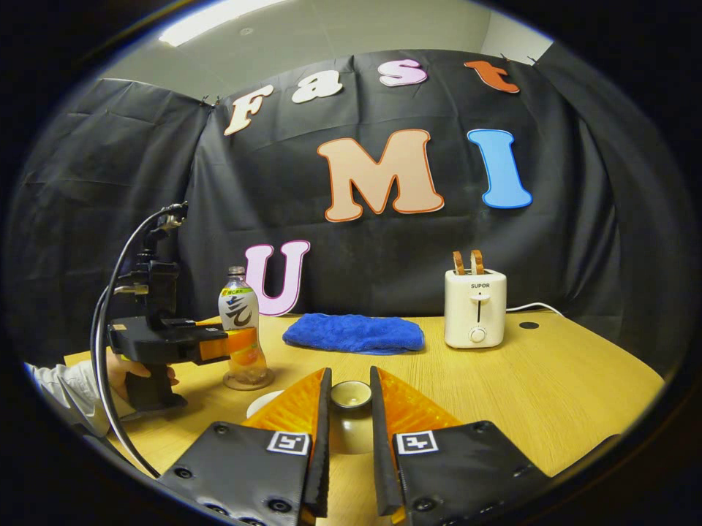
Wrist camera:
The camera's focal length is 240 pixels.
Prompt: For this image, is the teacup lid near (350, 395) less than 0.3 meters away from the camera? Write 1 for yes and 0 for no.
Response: 1

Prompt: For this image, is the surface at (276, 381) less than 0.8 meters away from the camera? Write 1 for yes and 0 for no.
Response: 1

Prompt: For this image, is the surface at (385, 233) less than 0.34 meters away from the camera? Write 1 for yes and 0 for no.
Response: 0

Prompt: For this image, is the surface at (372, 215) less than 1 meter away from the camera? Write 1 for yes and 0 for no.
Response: 1

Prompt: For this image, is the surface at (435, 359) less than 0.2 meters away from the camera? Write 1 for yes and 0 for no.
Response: 0

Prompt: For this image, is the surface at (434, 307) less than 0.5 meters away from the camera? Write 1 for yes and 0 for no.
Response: 0

